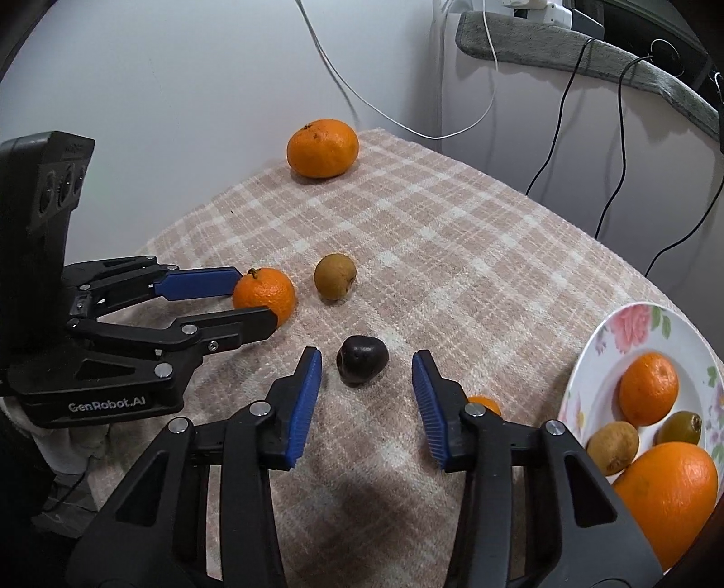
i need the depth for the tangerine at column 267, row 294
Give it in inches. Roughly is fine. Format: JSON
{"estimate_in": 6}
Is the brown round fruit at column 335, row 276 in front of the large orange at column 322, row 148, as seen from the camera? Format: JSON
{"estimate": true}
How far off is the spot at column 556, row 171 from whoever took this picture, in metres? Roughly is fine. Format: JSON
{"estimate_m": 0.32}
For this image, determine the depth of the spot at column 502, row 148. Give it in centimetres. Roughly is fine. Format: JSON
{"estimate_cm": 37}
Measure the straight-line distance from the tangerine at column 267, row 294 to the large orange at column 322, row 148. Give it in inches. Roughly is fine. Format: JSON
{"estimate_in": 6}
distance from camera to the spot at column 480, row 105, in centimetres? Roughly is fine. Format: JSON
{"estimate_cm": 35}
